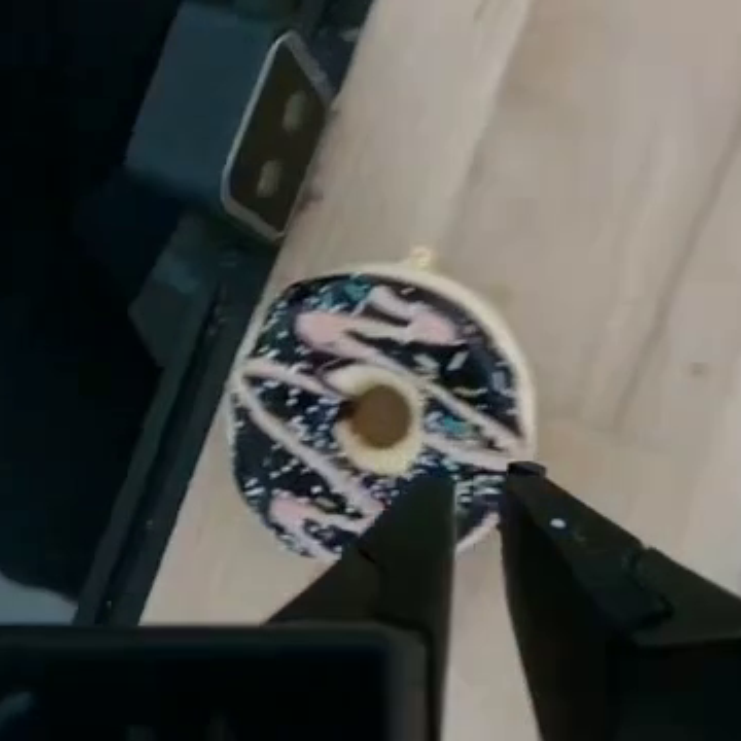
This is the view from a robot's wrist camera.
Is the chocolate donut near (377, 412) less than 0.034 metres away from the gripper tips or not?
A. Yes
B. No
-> B
